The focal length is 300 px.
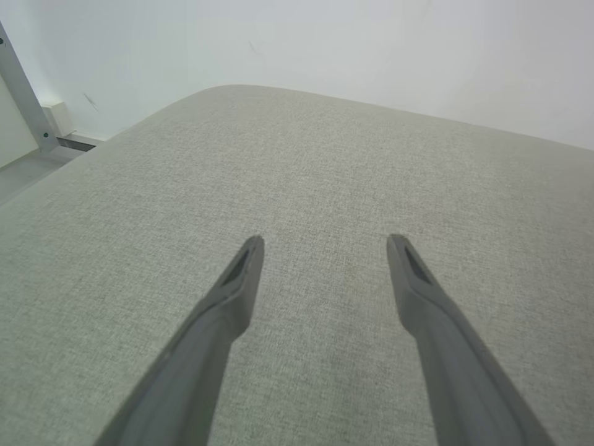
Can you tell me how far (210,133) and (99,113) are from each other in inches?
25.50

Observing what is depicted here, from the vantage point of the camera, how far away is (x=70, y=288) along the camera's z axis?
0.608ft

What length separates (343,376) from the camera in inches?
5.80

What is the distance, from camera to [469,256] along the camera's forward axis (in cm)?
19.2

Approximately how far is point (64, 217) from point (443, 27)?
1.888 feet

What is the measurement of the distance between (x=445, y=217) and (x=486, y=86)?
0.433m

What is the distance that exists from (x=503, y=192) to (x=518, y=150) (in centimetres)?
11.4

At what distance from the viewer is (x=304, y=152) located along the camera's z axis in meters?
0.284

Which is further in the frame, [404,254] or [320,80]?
[320,80]

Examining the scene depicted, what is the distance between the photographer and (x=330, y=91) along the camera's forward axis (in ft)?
1.941

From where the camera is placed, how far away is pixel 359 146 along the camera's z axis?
296 millimetres

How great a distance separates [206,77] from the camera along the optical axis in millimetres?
653

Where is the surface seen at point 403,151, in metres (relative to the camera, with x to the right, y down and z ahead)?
(0.106, -0.071, 0.291)

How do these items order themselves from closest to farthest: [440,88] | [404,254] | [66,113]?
[404,254]
[440,88]
[66,113]

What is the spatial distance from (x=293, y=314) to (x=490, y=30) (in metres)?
0.560

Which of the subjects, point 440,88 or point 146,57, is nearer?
point 440,88

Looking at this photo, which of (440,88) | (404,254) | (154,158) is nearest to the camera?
(404,254)

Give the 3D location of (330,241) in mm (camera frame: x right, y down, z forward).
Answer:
(24, 12, 204)

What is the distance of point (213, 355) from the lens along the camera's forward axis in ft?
0.236

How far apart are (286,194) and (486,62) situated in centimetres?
48.0

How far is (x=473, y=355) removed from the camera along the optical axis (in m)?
0.058

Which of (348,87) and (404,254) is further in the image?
(348,87)

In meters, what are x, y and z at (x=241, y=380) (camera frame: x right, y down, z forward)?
(-0.027, 0.077, 0.146)
